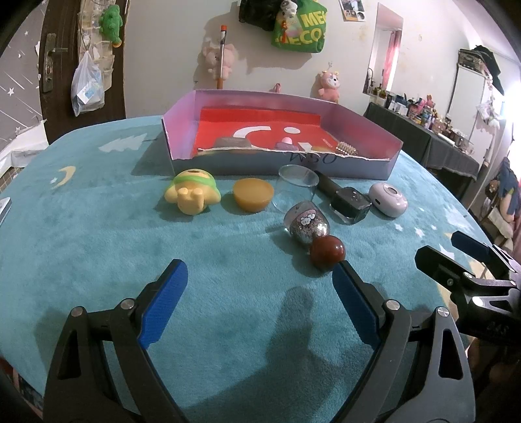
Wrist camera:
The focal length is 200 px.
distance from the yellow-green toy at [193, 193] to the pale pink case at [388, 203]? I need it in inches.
Roughly 7.9 in.

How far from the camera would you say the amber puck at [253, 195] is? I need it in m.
Roughly 0.176 m.

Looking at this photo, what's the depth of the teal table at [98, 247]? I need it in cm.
Roughly 12.5 cm.

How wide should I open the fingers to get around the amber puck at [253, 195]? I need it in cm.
Roughly 3.6 cm.

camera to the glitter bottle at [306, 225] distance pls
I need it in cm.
Roughly 14.3 cm.

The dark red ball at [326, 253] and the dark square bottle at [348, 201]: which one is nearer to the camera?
The dark red ball.

